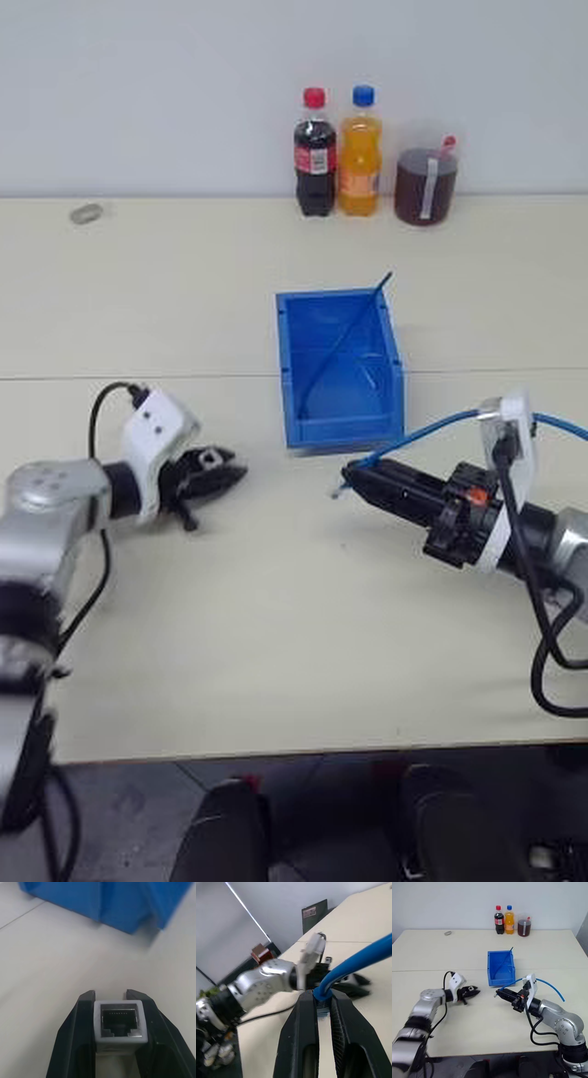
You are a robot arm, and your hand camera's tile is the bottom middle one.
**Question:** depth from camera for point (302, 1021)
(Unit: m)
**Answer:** 0.066 m, roughly.

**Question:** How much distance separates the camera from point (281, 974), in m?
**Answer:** 0.302 m, roughly.

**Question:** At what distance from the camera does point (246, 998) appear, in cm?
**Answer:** I'd say 30.0 cm.

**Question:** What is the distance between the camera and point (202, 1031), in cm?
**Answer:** The depth is 29.2 cm.

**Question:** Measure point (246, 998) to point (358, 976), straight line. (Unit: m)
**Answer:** Looks like 0.209 m.

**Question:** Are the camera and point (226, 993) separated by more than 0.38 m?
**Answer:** no

